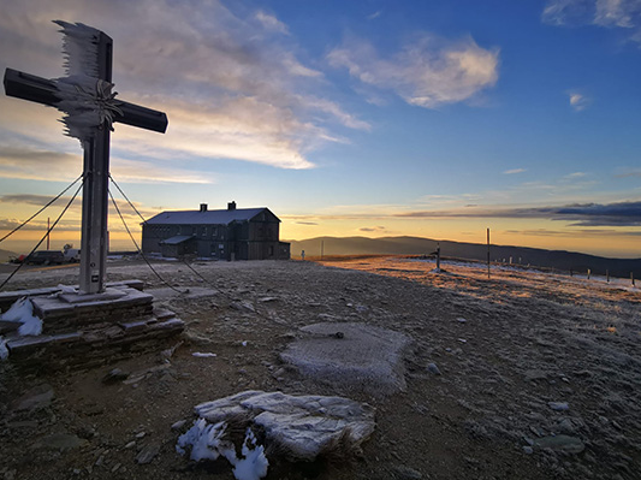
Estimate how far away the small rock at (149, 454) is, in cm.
330.0
